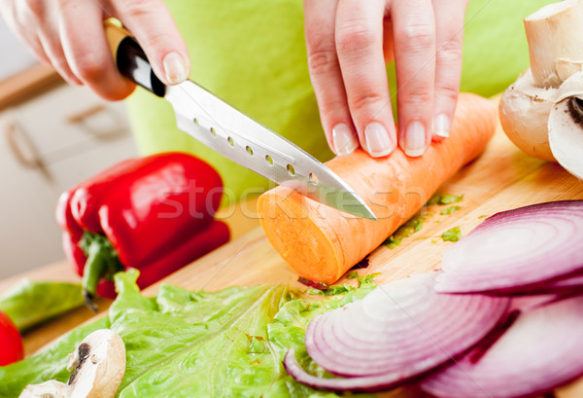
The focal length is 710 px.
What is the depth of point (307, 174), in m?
0.251
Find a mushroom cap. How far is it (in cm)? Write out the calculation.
Location: (528, 116)
Edges: (521, 75), (535, 157)
Span in pixels = sqrt((535 - 521)^2 + (157 - 75)^2) = 83 px
Physical span ≈ 3.2 cm
Distance = focal length * physical span / span in pixels = 710 * 3.2 / 83 = 27.4 cm
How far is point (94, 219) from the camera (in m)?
0.357
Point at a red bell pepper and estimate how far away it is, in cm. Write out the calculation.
Location: (142, 219)
Edges: (64, 248), (222, 188)
Span in pixels = sqrt((222 - 64)^2 + (248 - 188)^2) = 169 px
Physical span ≈ 8.7 cm
Distance = focal length * physical span / span in pixels = 710 * 8.7 / 169 = 36.6 cm
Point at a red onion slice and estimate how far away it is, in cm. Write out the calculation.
Location: (398, 333)
Edges: (288, 360), (507, 306)
Span in pixels = sqrt((507 - 288)^2 + (360 - 306)^2) = 226 px
Physical span ≈ 6.8 cm
Distance = focal length * physical span / span in pixels = 710 * 6.8 / 226 = 21.4 cm
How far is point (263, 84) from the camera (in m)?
0.395
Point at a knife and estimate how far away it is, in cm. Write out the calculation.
Location: (234, 131)
Edges: (106, 34), (374, 219)
Span in pixels = sqrt((374 - 106)^2 + (219 - 34)^2) = 326 px
Physical span ≈ 12.1 cm
Distance = focal length * physical span / span in pixels = 710 * 12.1 / 326 = 26.4 cm
